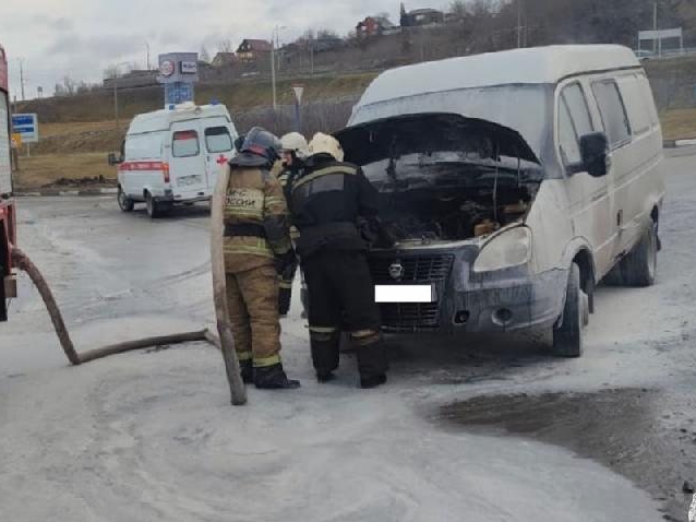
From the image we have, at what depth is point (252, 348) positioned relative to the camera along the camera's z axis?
659 centimetres

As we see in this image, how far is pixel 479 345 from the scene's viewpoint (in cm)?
748

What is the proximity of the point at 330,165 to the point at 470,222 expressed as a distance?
1.42 meters

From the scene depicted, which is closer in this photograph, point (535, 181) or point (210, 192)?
point (535, 181)

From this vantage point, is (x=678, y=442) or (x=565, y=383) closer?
(x=678, y=442)

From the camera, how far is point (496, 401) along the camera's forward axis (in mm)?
5952

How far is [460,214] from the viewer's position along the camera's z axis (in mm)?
7516

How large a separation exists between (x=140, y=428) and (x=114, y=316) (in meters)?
4.13

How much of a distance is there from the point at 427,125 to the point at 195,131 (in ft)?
47.9

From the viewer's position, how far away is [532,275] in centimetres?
638

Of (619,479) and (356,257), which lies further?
(356,257)

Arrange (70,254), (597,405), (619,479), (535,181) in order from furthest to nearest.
(70,254) → (535,181) → (597,405) → (619,479)

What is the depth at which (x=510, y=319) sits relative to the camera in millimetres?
6383

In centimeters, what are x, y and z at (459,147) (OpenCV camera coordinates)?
(86, -87, 763)

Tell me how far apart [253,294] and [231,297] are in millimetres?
215

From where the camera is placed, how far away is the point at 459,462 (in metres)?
4.88

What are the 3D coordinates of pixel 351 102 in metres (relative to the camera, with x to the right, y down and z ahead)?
(0.19, -7.92, 49.51)

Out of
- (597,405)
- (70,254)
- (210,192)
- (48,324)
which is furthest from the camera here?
(210,192)

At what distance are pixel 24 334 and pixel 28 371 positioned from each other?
1643 mm

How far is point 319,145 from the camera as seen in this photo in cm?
661

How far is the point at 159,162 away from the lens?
21549 mm

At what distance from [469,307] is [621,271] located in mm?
3511

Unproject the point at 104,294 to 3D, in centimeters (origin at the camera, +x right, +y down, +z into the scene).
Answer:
(-273, 37, 1118)
